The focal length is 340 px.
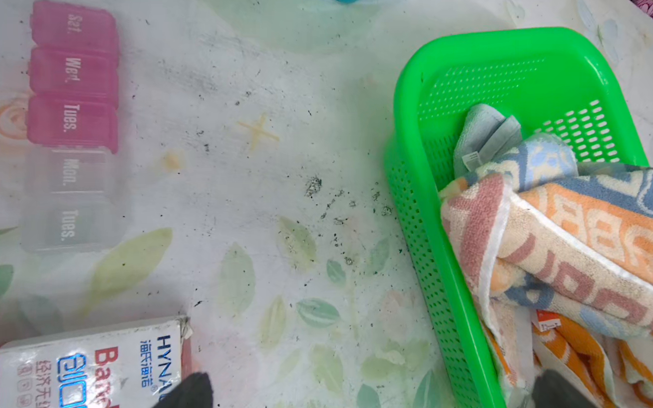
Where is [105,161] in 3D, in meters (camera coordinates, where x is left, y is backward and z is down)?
(0.130, -0.225, -0.024)

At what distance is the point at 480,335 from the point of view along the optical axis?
0.657 feet

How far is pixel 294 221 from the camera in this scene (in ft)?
0.905

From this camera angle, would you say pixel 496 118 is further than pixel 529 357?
Yes

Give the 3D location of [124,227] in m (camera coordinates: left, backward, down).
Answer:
(0.129, -0.242, 0.014)

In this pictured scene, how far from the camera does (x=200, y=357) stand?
242 mm

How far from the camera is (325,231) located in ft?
0.925

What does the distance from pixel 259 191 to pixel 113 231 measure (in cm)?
9.3

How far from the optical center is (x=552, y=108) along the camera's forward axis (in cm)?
31.9

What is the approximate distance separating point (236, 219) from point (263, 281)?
48 millimetres

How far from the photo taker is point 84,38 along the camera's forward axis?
0.233 meters

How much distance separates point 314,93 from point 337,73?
0.101 feet

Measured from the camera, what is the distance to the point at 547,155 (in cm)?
23.0

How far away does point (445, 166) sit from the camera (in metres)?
0.318

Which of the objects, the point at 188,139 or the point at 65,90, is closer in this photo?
the point at 65,90

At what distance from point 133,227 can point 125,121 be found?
0.068 meters

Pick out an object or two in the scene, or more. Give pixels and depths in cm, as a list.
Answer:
- counter (269,225): 26.9 cm

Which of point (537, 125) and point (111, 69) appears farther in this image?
point (537, 125)
